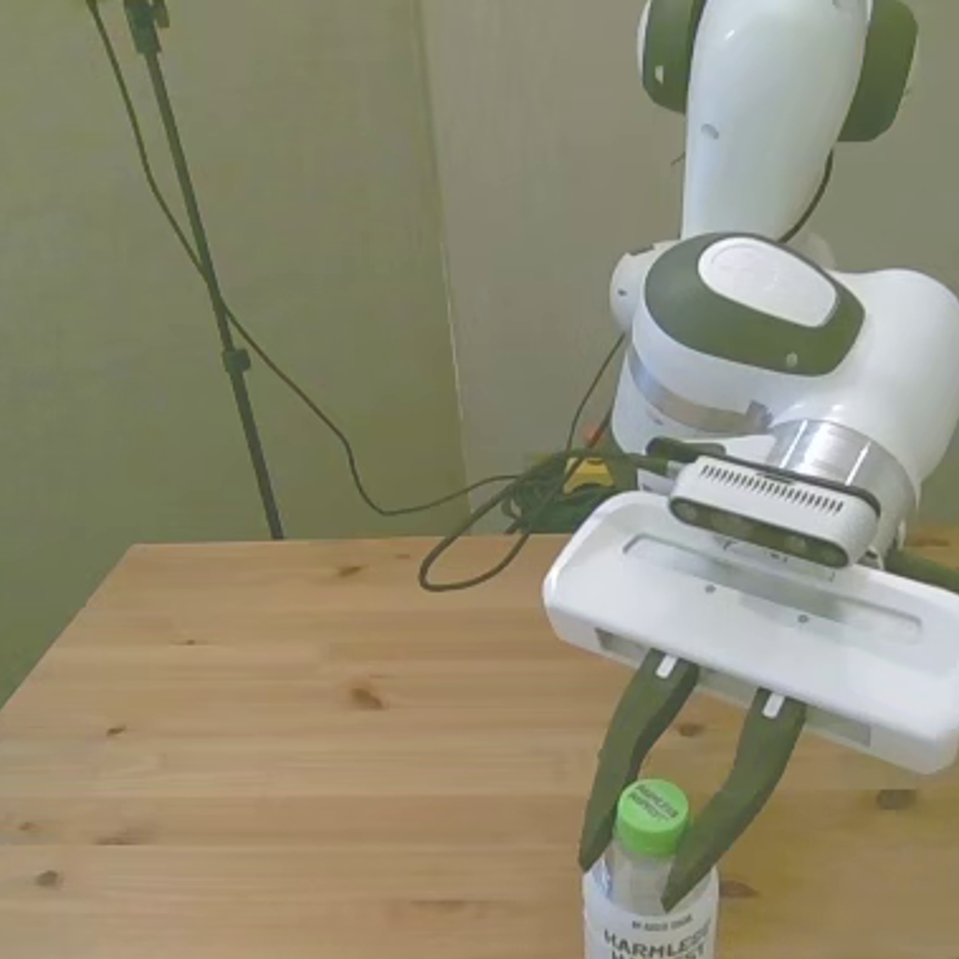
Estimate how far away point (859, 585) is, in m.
0.440
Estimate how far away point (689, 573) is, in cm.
46.3
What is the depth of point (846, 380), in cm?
47.8
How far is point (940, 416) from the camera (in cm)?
48.3
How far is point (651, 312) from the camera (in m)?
0.492
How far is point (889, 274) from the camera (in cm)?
51.8
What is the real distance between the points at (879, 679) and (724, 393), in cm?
16.8
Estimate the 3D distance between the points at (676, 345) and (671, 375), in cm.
1.8
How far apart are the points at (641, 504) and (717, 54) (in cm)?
30.1
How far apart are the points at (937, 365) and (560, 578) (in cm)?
21.2
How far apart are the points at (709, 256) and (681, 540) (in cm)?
14.2
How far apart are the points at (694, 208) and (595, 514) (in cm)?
26.8
